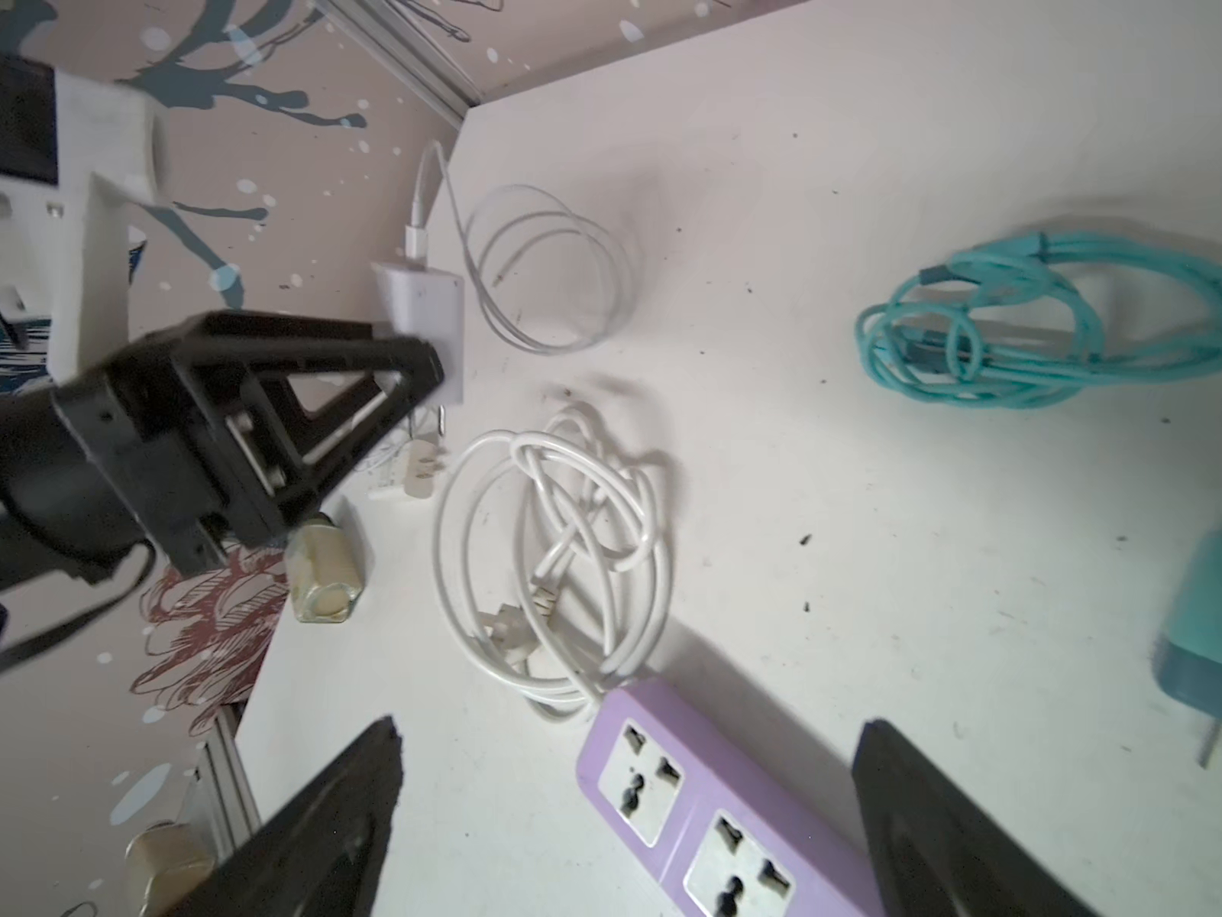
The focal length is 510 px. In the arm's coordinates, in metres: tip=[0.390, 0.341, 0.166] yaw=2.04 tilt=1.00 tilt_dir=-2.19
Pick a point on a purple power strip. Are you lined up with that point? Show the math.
Purple power strip: at (656, 762)
Going straight down, the gripper lands at: (853, 708)
Offset right in the picture ~ -0.073 m
Offset up in the picture ~ -0.020 m
Picture right, in the arm's axes = (cos(yaw), sin(yaw)) = (cos(2.04), sin(2.04)) = (-0.452, 0.892)
Picture up, in the arm's axes = (-sin(yaw), cos(yaw)) = (-0.892, -0.452)
Move = offset right * picture right + offset up * picture up = -0.073 * (-0.452, 0.892) + (-0.020) * (-0.892, -0.452) = (0.051, -0.056) m
Target = tip + move = (0.390, 0.341) + (0.051, -0.056) = (0.441, 0.285) m
Length of the move = sqrt(0.051**2 + (-0.056)**2) = 0.076 m
Lined up (within 0.02 m)? 0.076 >= 0.02, so no
